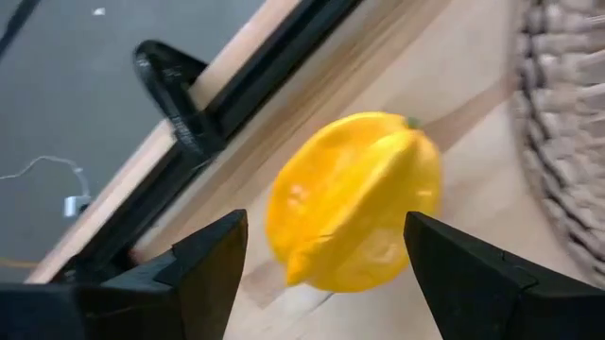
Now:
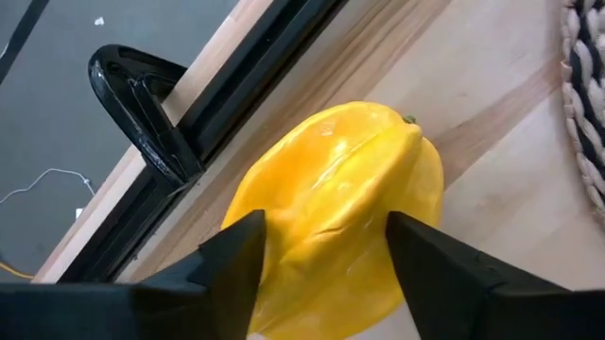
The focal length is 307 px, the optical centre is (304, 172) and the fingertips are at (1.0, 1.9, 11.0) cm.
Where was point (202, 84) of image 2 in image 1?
[225, 79]
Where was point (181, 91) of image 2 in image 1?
[204, 82]
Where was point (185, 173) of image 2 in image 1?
[208, 150]
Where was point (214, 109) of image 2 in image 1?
[235, 98]
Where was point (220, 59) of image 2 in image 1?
[240, 59]
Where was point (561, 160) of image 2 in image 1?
[513, 149]
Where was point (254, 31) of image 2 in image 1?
[271, 38]
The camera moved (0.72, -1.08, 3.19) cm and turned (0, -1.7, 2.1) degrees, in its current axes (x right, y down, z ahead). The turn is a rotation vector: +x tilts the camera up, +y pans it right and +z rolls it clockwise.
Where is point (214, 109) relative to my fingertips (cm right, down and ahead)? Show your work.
In image 1: (235, 98)
Lens distortion: small
Without the rotation = (235, 98) rotated by (0, 1.7, -2.1) degrees = (242, 101)
Shift in x = 242 − 214 = 28 px
Pixels from centre = 242 − 304 = -62 px
Depth = (focal length × move right − pixels from centre × move ahead) ÷ shift = (307 × 0.72 − (-62) × 3.19) ÷ 28 = (221.04 − (-197.78)) ÷ 28 = 418.82 ÷ 28 = 15.0 cm
Right of the camera = (x − centre x) × depth ÷ focal length = (214 − 304) × 15.0 ÷ 307 = -4.4 cm
Down from the camera = (y − centre y) × depth ÷ focal length = (109 − 172) × 15.0 ÷ 307 = -3.1 cm
From the fingertips = (right, down, depth) − fingertips = (-4.4, -3.1, 15.0) − (1.0, 1.9, 11.0) = (-5.4, -5.0, 4.0) cm
Would closing now pinch that exact spot? no
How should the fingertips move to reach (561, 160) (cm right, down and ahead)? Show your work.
In image 1: (513, 149)
Lens distortion: small
Without the rotation = (513, 149) rotated by (0, 1.7, -2.1) degrees = (526, 141)
Shift in x = 526 − 561 = -35 px
Pixels from centre = 526 − 304 = 222 px
Depth = (focal length × move right − pixels from centre × move ahead) ÷ shift = (307 × 0.72 − 222 × 3.19) ÷ (-35) = (221.04 − 708.18) ÷ (-35) = -487.14 ÷ (-35) = 13.9 cm
Right of the camera ≈ 11.8 cm
Down from the camera ≈ -0.6 cm
From the fingertips = (right, down, depth) − fingertips = (11.8, -0.6, 13.9) − (1.0, 1.9, 11.0) = (10.8, -2.5, 2.9) cm
Would closing now pinch that exact spot? no
